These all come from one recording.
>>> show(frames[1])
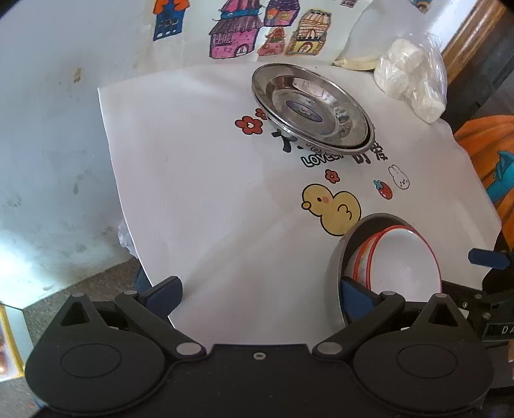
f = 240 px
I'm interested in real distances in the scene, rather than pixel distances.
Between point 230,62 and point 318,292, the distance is 0.33 m.
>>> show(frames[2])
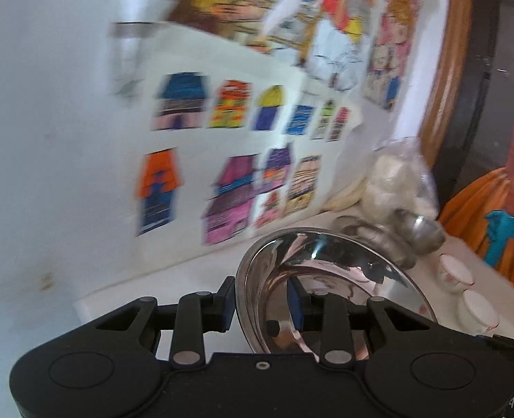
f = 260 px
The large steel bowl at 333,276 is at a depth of 0.18 m.
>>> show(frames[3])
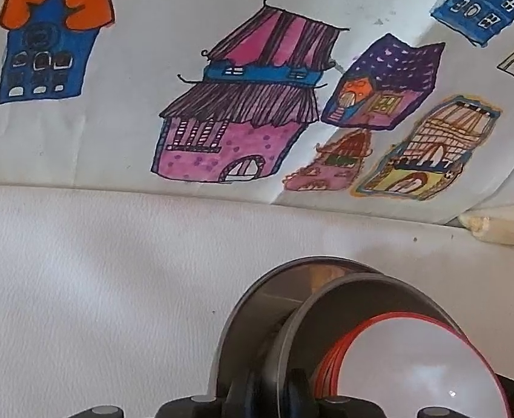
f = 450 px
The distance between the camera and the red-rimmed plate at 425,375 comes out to 0.16 m.
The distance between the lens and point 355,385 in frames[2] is 0.05 m.
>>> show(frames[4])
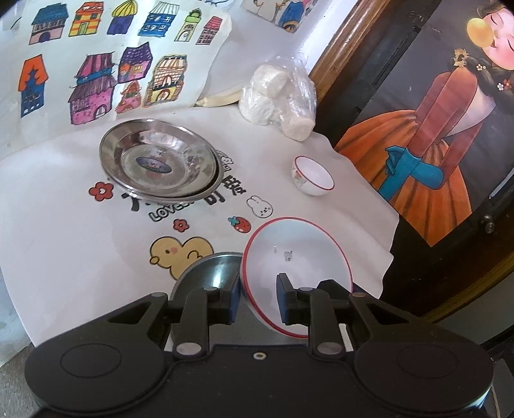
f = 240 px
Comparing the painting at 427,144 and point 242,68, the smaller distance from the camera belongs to point 242,68.
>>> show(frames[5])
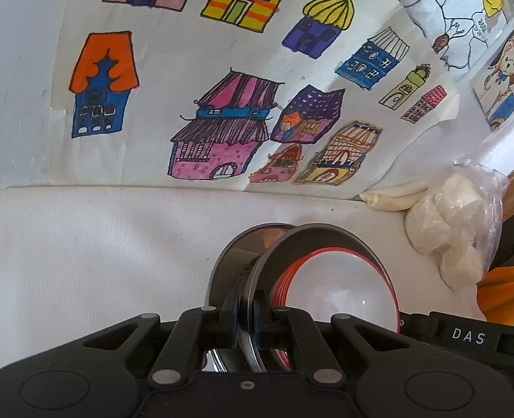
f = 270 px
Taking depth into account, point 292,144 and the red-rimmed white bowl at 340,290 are 0.14 m apart.
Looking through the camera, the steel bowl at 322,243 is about 0.18 m away.
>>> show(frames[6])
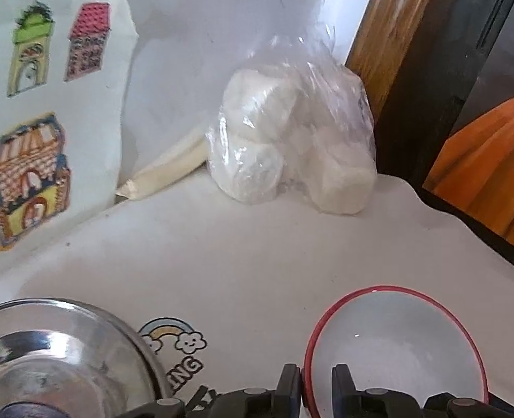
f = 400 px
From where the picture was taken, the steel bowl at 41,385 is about 0.22 m away.
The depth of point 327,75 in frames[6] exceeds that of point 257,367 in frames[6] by 0.10 m.
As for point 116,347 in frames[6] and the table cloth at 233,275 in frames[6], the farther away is the table cloth at 233,275 in frames[6].
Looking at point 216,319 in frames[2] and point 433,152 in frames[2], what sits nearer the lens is point 216,319 in frames[2].
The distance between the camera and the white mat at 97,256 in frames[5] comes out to 0.17 m.
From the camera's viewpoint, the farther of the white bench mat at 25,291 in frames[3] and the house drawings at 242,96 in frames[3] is the house drawings.
